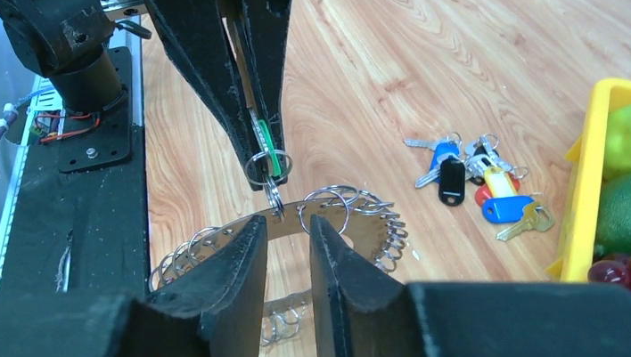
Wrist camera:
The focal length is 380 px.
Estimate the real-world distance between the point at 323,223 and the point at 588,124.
29 centimetres.

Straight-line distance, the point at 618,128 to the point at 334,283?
35 centimetres.

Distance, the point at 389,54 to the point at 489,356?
48 centimetres.

